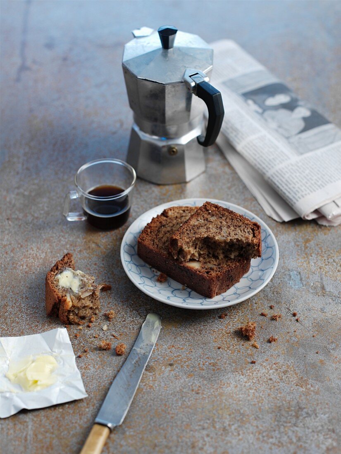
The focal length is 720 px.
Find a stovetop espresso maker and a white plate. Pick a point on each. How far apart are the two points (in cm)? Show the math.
Stovetop espresso maker: pixel (170, 103), depth ≈ 78.9 cm
White plate: pixel (187, 295), depth ≈ 73.3 cm
Difference across the image ≈ 20.7 cm
Depth difference = 78.9 − 73.3 = 5.6 cm
Distance = √(difference across the image² + depth difference²) = √(20.7² + 5.6²) = 21.4 cm
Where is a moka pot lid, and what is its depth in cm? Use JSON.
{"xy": [166, 54], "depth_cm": 78.4}
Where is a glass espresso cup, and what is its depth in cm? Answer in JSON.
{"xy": [103, 193], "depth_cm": 82.6}
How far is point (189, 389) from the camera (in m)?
0.667
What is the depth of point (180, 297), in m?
0.728
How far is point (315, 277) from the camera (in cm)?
76.8
